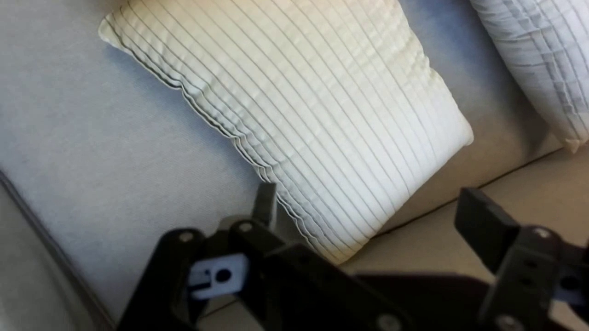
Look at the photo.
1. Is point [204, 128] or point [514, 166] the nearer one? Reply in plain English.
It's point [204, 128].
2. What distance is point [453, 258] from the camera at? A rough figure will do. Reply in plain English.
Its depth is about 473 mm.
3. From the camera, how far is point [90, 303]? A rough figure will do. Reply in plain English.
Roughly 471 mm.
